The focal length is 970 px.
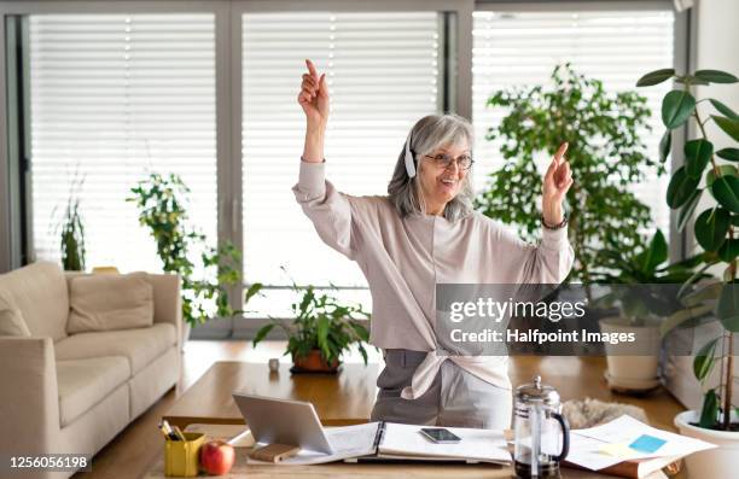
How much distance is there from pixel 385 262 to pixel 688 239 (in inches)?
175

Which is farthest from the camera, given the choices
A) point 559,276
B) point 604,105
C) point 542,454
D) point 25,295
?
point 604,105

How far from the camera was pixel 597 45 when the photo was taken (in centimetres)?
670

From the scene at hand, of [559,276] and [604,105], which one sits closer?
[559,276]

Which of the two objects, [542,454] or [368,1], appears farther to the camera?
[368,1]

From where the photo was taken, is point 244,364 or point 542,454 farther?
point 244,364

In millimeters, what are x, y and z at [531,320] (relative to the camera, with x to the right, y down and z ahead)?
(1051, 524, 6309)

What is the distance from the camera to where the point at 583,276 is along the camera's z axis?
19.8 ft

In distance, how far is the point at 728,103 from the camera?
516 centimetres

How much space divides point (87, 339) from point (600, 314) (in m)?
3.06

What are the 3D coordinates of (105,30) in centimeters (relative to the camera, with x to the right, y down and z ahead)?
(-187, -148, 691)

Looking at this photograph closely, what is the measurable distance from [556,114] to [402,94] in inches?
49.0

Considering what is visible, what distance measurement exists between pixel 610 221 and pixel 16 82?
4247 mm

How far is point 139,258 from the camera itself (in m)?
7.01

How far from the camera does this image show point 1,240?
699 centimetres

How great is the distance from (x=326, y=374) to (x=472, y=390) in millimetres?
2046

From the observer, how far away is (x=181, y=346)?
639cm

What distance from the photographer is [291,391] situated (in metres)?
4.22

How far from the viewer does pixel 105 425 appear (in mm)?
4242

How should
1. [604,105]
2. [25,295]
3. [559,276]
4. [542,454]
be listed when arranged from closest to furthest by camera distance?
[542,454], [559,276], [25,295], [604,105]

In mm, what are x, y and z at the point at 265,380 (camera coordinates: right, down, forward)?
(-476, 643, 4438)

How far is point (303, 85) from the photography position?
8.00 feet

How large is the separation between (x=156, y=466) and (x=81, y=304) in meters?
3.18
